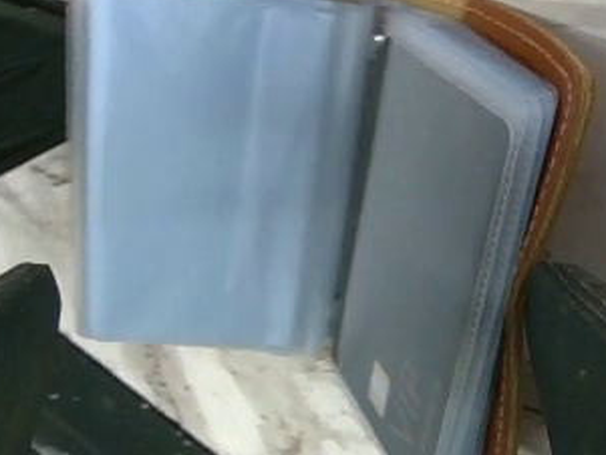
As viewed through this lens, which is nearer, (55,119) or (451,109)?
(451,109)

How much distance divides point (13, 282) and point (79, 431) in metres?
0.26

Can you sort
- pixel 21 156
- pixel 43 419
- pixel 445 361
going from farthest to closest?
pixel 43 419 > pixel 21 156 > pixel 445 361

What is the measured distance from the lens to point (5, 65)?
0.23 m

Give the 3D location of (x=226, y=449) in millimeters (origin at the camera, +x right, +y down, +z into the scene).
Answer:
(-25, 73, 295)

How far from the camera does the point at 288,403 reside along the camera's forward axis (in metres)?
0.26

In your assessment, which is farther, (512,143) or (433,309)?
(433,309)

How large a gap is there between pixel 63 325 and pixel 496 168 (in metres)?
0.25

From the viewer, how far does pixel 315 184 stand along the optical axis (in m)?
0.20

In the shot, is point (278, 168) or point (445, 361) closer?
point (445, 361)

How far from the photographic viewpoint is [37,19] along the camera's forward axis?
228mm

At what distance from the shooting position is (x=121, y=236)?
201mm

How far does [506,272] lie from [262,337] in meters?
0.08

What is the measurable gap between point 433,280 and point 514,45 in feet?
0.16

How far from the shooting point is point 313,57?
18.7cm

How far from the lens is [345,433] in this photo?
249 millimetres

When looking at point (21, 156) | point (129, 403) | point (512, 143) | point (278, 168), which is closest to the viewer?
point (512, 143)

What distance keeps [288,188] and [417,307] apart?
0.04 meters

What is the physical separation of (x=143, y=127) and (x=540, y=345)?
0.10 m

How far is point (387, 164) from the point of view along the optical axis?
184 mm

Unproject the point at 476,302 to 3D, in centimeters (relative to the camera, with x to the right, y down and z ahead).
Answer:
(3.1, 1.3, 15.6)

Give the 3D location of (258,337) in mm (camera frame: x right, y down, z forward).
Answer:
(-11, 26, 215)

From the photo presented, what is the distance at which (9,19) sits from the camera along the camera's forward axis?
0.22 meters
